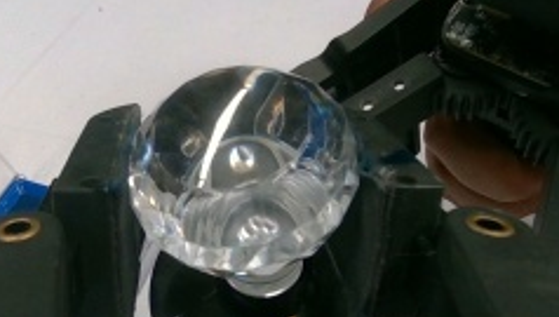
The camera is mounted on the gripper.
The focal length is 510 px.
Q1. Estimate how far from the lens the point at (261,41) is. [meters]
A1. Estimated at 0.402 m.

Q2. Depth-wise, the point at (515,83) or the point at (454,268): which comes first?
A2. The nearer one is the point at (454,268).

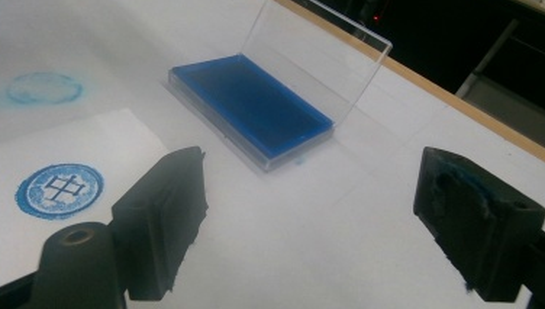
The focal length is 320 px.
Q3. Estimate how far from the lens the point at (236,193) is. [meters]
A3. Estimated at 0.222 m.

Q4. Depth-wise, the point at (513,100) or the point at (118,2): which comes first?
A4. The nearer one is the point at (118,2).

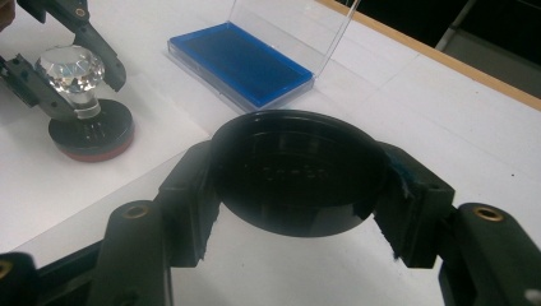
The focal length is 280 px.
Q5. Estimate how far from the lens the point at (125,226) is. [meters]
A5. Estimated at 0.062 m.

Q6. Depth-wise, the point at (412,246) or the point at (133,140): which comes first?
A6. The nearer one is the point at (412,246).

